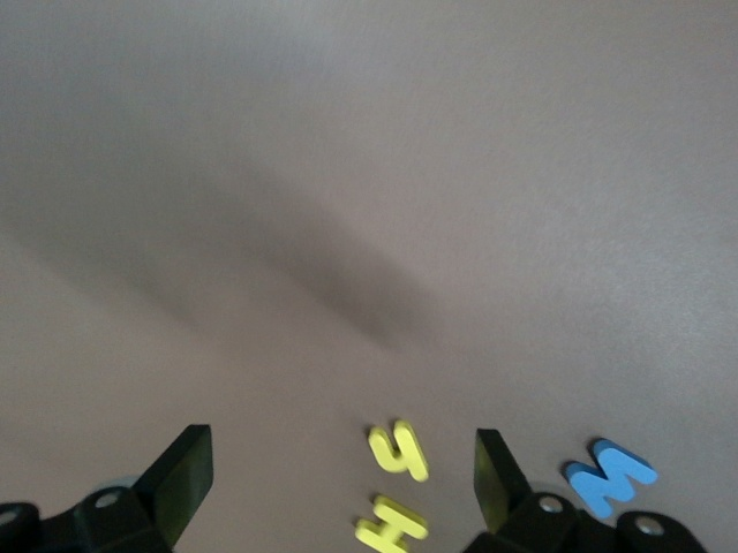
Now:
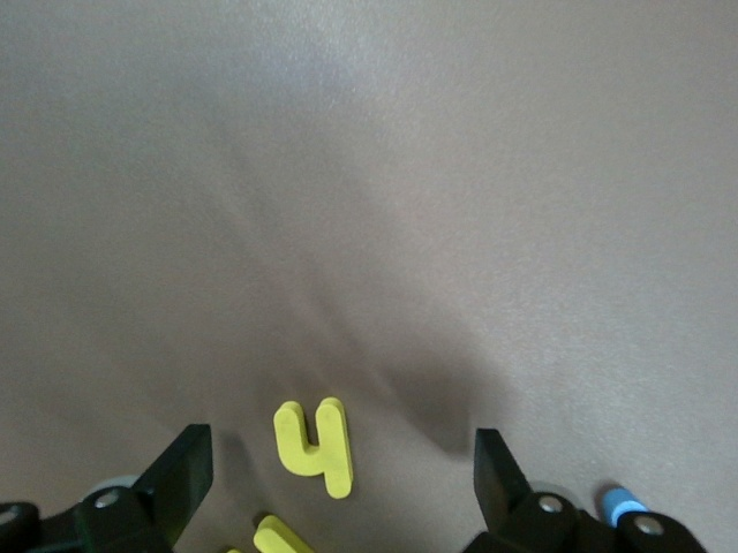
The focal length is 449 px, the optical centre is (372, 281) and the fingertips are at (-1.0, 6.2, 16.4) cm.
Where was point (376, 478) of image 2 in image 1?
[445, 463]
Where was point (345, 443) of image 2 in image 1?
[417, 448]
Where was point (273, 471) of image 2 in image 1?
[375, 469]
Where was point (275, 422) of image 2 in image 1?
[370, 444]
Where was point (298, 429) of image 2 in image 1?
[386, 446]
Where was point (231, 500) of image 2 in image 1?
[344, 486]
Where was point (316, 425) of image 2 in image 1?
[396, 441]
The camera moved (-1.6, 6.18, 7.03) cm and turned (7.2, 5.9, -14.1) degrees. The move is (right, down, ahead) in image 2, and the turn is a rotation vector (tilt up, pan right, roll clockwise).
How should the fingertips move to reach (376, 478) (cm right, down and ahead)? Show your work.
In image 1: (445, 463)
Lens distortion: small
Corrected for the turn = (445, 463) rotated by (-7.2, -5.9, 14.1) degrees = (346, 538)
Disparity in y = 538 - 478 = 60 px
Pixels from centre = 538 - 281 = 257 px
Depth = (focal length × move down - pixels from centre × move ahead) / disparity = (449 × 6.18 - 257 × 7.03) / 60 = (2774.82 - 1806.71) / 60 = 968.11 / 60 = 16.1 cm
Right of the camera = (x - centre x) × depth / focal length = (376 - 372) × 16.1 / 449 = 0.1 cm
Down from the camera = (y - centre y) × depth / focal length = (478 - 281) × 16.1 / 449 = 7.1 cm
Offset = (right, down, depth) - fingertips = (0.1, 7.1, 16.1) - (-1.0, 6.2, 16.4) = (1.1, 0.9, -0.3) cm
Between the fingers? yes
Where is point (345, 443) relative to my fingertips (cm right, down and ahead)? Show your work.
In image 1: (417, 448)
Lens distortion: small
Corrected for the turn = (417, 448) rotated by (-7.2, -5.9, 14.1) degrees = (321, 516)
Disparity in y = 516 - 443 = 73 px
Pixels from centre = 516 - 281 = 235 px
Depth = (focal length × move down - pixels from centre × move ahead) / disparity = (449 × 6.18 - 235 × 7.03) / 73 = (2774.82 - 1652.05) / 73 = 1122.77 / 73 = 15.4 cm
Right of the camera = (x - centre x) × depth / focal length = (345 - 372) × 15.4 / 449 = -0.9 cm
Down from the camera = (y - centre y) × depth / focal length = (443 - 281) × 15.4 / 449 = 5.6 cm
Offset = (right, down, depth) - fingertips = (-0.9, 5.6, 15.4) - (-1.0, 6.2, 16.4) = (0.1, -0.6, -1.0) cm
Between the fingers? yes
